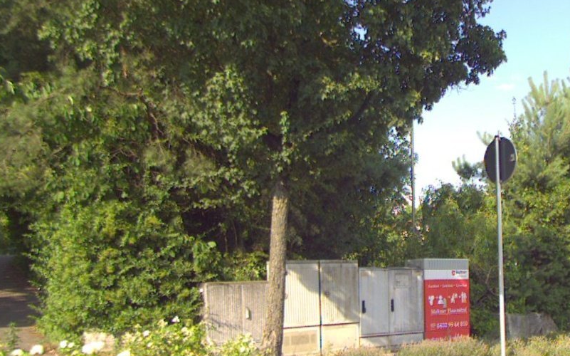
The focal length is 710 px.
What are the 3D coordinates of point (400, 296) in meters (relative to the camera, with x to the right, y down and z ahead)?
(1.96, 1.93, 11.70)

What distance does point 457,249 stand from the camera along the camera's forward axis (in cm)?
1513

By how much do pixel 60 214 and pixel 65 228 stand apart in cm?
28

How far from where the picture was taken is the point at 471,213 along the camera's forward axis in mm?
16929

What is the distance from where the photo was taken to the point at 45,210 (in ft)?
34.3

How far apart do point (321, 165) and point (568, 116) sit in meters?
9.44

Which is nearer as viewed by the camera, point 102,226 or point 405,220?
point 102,226

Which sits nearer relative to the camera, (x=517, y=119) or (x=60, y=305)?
(x=60, y=305)

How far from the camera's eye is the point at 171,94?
6910 mm

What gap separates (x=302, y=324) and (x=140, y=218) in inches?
113

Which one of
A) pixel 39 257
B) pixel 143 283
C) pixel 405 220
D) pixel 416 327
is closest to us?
pixel 143 283

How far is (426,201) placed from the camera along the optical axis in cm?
1842

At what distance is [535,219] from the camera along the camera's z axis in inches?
585

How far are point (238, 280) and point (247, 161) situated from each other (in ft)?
11.4

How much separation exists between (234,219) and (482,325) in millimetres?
5534

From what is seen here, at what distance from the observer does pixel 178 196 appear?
10.8 meters

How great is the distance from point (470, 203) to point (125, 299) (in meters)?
10.4

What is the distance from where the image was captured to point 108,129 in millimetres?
9748

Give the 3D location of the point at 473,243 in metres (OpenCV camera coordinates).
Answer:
(4.19, 1.39, 15.30)

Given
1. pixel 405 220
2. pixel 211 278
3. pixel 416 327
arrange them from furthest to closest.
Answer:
pixel 405 220
pixel 416 327
pixel 211 278

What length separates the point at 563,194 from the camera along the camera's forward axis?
47.5ft

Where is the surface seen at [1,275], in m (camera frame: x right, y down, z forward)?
(-7.43, 2.51, 19.28)

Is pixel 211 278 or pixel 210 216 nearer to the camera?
pixel 211 278
